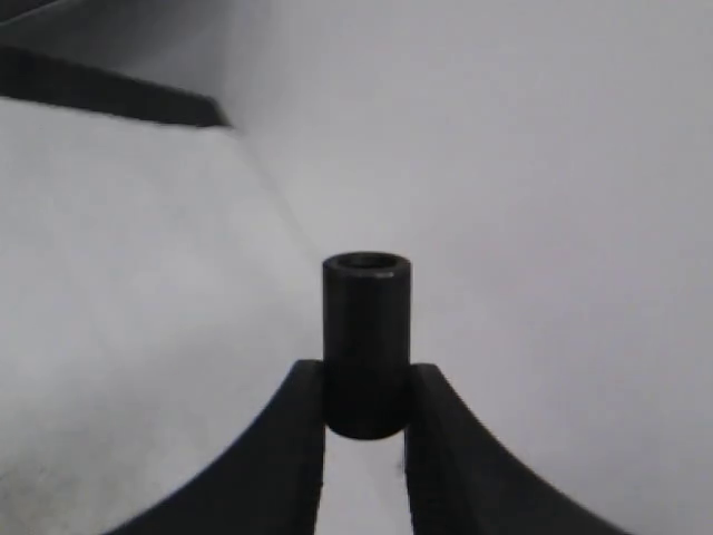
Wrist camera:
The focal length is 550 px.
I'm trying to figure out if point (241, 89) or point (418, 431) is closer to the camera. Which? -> Point (418, 431)
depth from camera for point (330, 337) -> 4 in
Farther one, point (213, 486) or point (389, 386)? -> Point (389, 386)
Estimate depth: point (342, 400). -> 4 in
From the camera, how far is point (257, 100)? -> 22 in
